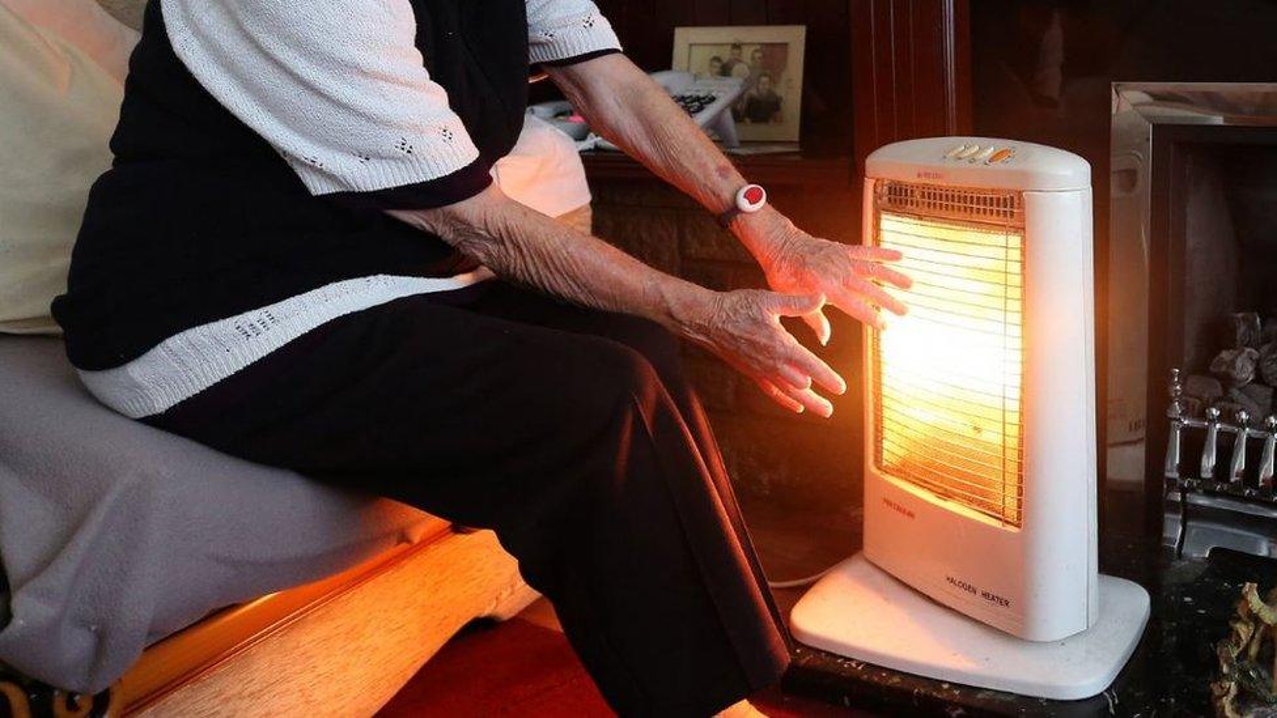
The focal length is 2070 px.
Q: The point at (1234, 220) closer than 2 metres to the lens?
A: No
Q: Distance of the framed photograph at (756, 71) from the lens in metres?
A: 2.68
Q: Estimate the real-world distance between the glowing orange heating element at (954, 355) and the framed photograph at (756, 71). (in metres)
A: 0.75
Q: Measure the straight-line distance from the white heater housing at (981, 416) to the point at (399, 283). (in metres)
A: 0.59
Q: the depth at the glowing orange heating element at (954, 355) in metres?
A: 2.04
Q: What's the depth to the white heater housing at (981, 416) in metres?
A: 2.05
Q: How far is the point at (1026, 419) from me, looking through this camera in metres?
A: 2.00
